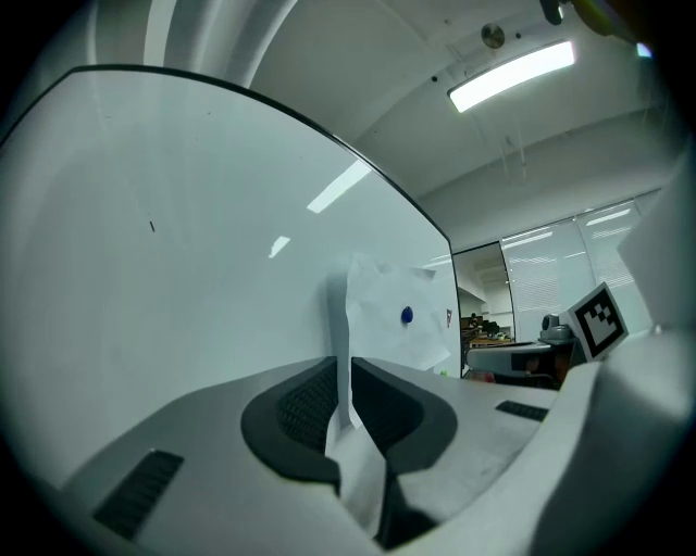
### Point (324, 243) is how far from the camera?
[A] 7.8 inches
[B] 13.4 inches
[A]

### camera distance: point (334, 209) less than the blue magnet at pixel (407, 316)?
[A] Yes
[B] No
[A]

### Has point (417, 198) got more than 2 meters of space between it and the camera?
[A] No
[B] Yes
[B]

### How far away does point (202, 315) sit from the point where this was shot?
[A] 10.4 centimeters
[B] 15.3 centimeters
[A]

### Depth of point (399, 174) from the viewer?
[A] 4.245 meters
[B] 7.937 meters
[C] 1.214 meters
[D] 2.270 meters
[D]

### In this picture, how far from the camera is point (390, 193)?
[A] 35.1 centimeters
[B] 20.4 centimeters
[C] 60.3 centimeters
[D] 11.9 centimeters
[A]

